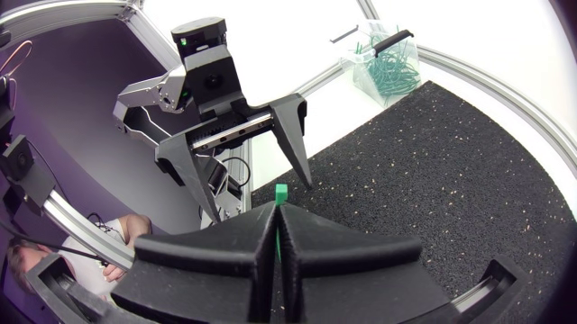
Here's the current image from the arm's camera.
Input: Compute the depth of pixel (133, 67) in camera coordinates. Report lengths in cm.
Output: Roughly 169.8 centimeters.
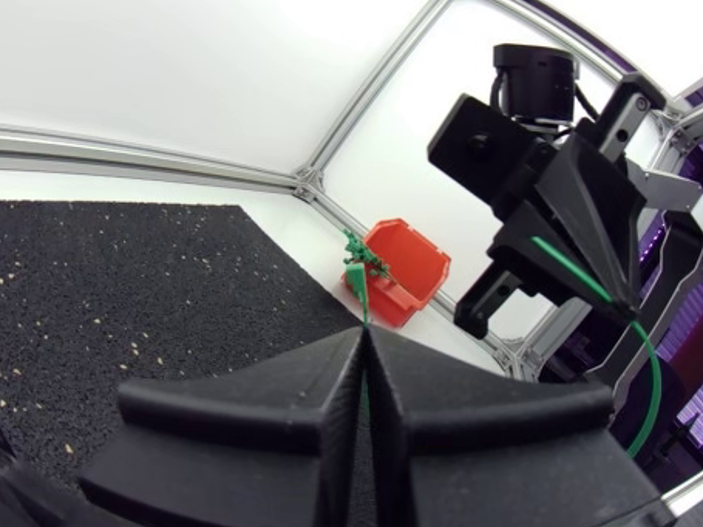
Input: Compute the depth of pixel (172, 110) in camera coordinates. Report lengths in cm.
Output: Roughly 45.4 centimeters.
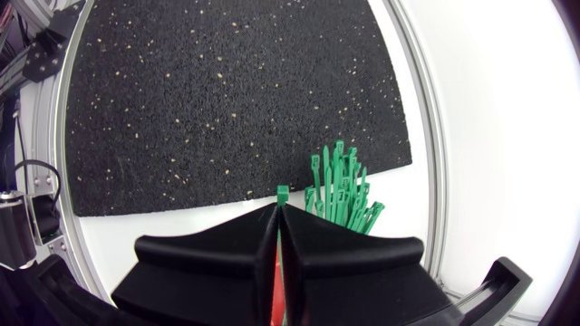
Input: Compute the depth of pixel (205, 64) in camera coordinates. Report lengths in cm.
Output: Roughly 24.6 centimeters.
